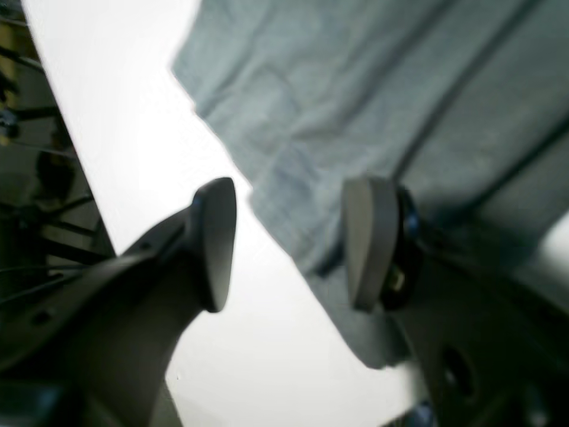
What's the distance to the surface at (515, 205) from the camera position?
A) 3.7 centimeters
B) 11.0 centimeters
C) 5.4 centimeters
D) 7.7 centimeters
B) 11.0 centimeters

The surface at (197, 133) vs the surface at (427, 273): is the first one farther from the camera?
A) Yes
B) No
A) Yes

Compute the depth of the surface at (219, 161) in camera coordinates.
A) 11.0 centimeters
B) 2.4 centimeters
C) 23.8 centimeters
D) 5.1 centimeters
C) 23.8 centimeters

